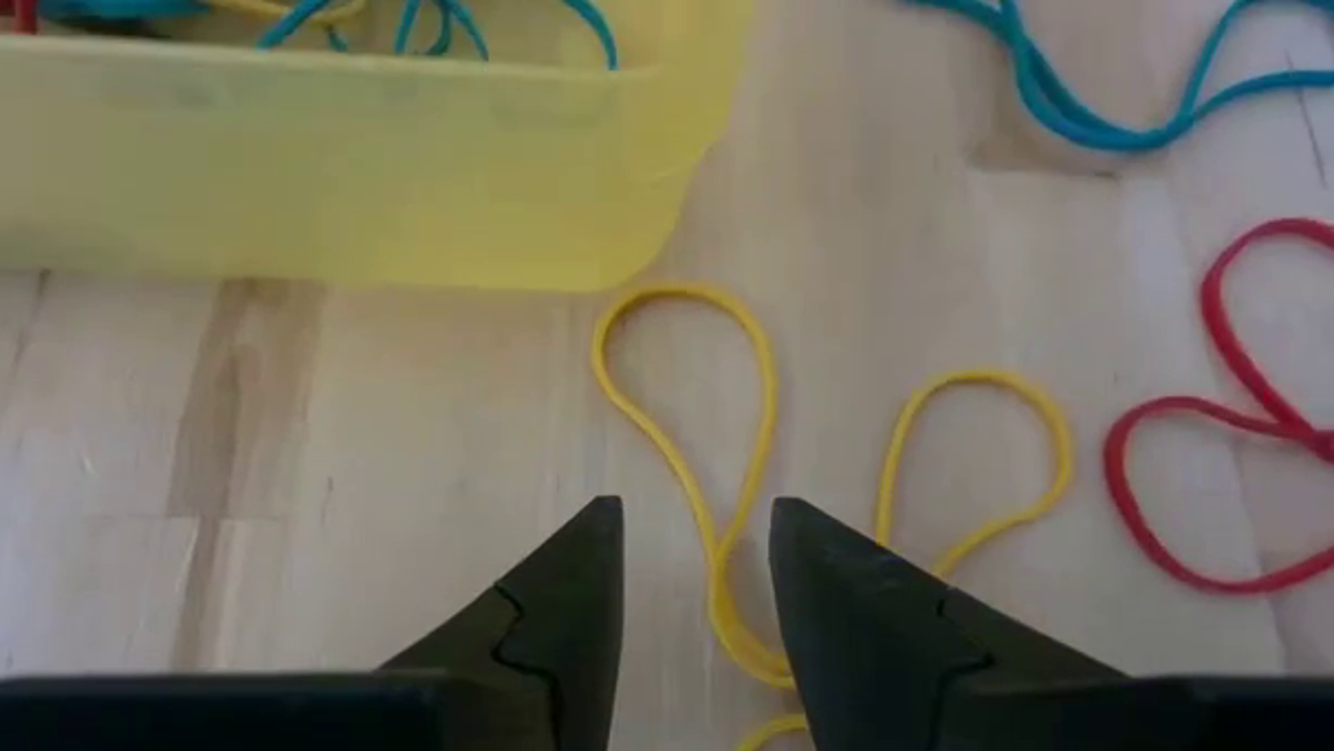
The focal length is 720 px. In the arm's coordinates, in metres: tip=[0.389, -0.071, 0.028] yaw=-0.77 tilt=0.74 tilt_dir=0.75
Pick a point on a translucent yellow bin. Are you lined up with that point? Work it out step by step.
Translucent yellow bin: pixel (137, 157)
Spot straight below the gripper: (689, 549)
Offset right in the image ~ -0.083 m
Offset up in the image ~ 0.049 m
Image right, in the arm's axes = (cos(yaw), sin(yaw)) = (cos(-0.77), sin(-0.77)) = (0.718, -0.696)
Image up, in the arm's axes = (-sin(yaw), cos(yaw)) = (0.696, 0.718)
Move = offset right * image right + offset up * image up = -0.083 * (0.718, -0.696) + 0.049 * (0.696, 0.718) = (-0.025, 0.093) m
Target = tip + move = (0.389, -0.071) + (-0.025, 0.093) = (0.364, 0.022) m
Distance to move = sqrt((-0.025)**2 + 0.093**2) = 0.096 m
Lined up (within 0.02 m)? 0.096 >= 0.02, so no
